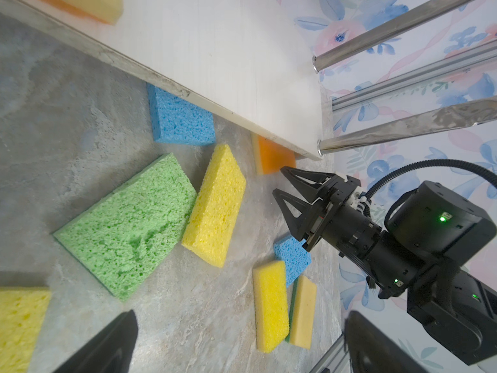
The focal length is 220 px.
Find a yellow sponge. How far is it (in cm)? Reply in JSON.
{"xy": [209, 229], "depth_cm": 23.3}
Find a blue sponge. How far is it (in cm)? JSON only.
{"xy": [181, 121], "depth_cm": 23.6}
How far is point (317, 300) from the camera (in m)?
0.52
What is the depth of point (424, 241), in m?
0.23
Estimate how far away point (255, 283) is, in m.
0.33
